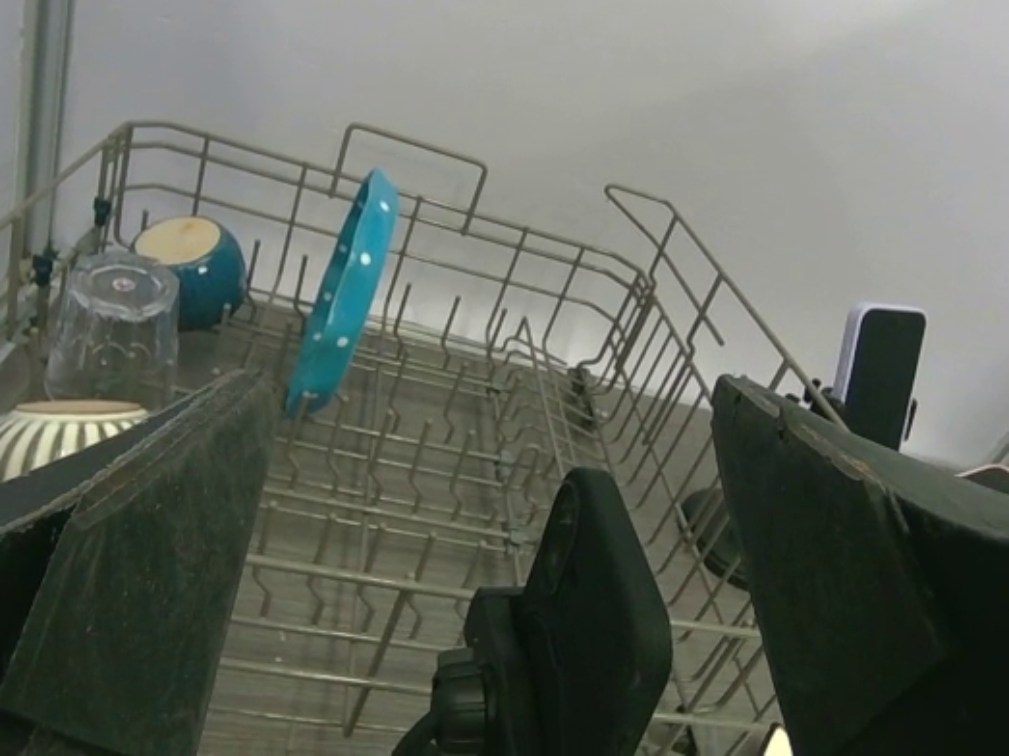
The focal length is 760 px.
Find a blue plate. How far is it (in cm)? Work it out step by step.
Pixel: (355, 269)
Edges: (307, 411), (385, 178)
Apparent size = sqrt((385 - 307)^2 + (411 - 178)^2) = 246 px
Physical size: about 17.2 cm
Distance from the camera = focal length * physical size / apparent size = 760 * 17.2 / 246 = 53.1 cm
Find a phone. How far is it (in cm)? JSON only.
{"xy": [882, 342], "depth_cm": 54.9}
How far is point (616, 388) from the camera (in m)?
0.845
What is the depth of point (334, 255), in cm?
57.2
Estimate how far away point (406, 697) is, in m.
0.450
